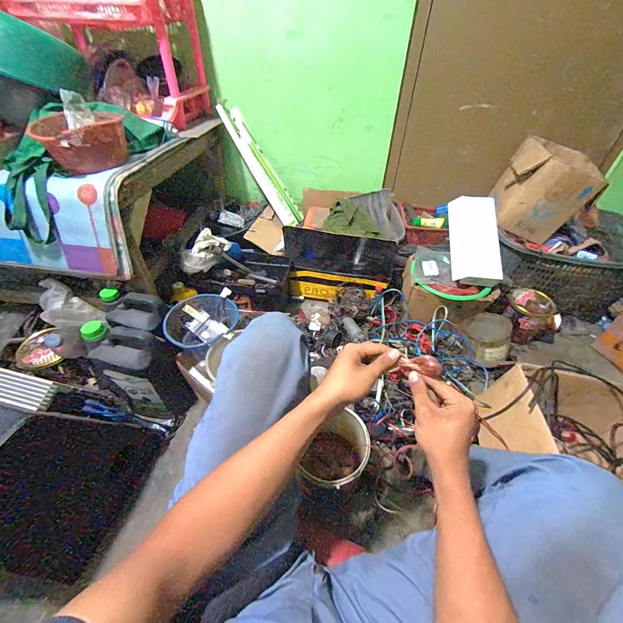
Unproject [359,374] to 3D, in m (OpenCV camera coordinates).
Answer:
(0.067, 0.087, 0.412)

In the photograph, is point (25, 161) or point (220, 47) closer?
point (25, 161)

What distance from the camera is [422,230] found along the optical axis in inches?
45.62

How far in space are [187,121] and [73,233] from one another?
0.557m

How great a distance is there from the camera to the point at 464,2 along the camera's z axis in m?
0.903

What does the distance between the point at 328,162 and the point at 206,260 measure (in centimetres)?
68.4

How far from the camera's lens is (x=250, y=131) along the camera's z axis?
1.184 m

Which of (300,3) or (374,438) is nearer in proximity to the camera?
(374,438)

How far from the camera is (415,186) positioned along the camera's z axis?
132.1 centimetres

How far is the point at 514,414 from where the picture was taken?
0.705 metres

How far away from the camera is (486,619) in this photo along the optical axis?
0.280 meters

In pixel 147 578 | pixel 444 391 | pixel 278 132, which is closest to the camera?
pixel 147 578

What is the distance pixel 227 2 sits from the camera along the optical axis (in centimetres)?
94.6

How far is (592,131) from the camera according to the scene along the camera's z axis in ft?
3.402

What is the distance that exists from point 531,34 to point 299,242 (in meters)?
0.961

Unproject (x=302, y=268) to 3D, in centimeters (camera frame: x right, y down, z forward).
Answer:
(-3.9, -17.6, 122.8)

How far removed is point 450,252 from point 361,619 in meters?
1.018

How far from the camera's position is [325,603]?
14.89 inches

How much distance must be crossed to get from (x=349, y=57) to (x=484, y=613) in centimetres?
140.4

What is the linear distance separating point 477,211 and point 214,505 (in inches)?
45.53

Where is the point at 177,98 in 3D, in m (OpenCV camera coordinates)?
(-0.433, -0.691, 0.969)

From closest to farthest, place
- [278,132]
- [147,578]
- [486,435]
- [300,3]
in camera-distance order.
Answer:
[147,578]
[486,435]
[300,3]
[278,132]

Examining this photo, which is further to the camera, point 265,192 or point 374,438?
point 265,192
